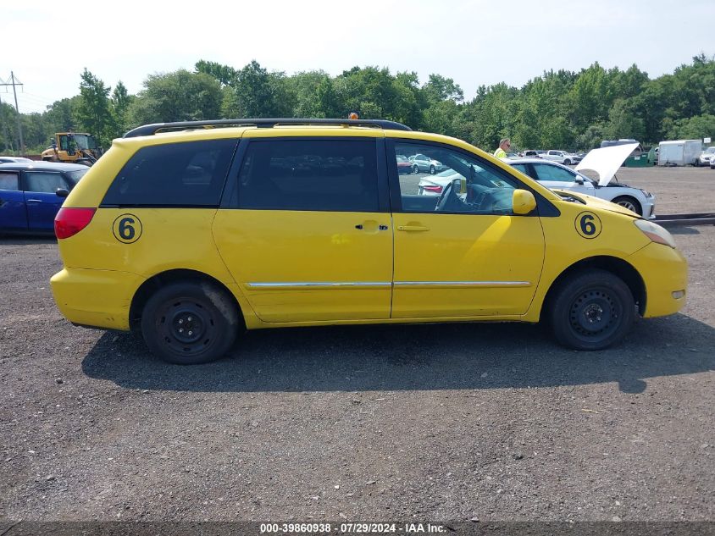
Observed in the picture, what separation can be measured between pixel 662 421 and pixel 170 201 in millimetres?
3960

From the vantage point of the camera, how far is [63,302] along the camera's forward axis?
464 cm

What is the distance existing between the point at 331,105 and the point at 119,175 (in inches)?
2487

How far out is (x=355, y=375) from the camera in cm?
446

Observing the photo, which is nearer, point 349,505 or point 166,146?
point 349,505

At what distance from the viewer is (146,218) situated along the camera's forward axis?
450 cm

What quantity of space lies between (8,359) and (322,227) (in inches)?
120

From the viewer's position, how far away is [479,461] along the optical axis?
129 inches

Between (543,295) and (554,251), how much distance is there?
1.29 ft

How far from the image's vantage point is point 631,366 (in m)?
4.56

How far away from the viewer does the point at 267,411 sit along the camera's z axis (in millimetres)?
3896

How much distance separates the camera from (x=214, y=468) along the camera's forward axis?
3.24m

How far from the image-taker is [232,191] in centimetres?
455

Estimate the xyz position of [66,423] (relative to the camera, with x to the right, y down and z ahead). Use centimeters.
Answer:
(-198, 106, 378)

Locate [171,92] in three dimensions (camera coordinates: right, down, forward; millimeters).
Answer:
(-22754, -21460, 68169)

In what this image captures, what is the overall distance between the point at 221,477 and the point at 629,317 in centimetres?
361

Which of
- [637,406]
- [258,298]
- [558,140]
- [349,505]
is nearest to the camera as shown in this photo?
[349,505]

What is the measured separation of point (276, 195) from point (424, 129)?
7371 centimetres

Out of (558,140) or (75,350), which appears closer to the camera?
(75,350)

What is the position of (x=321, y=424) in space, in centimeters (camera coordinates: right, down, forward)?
(-24, 105, 372)

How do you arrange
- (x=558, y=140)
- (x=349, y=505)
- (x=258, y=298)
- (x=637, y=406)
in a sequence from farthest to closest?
(x=558, y=140)
(x=258, y=298)
(x=637, y=406)
(x=349, y=505)

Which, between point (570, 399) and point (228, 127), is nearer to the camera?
point (570, 399)

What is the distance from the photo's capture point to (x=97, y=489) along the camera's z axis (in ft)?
10.1
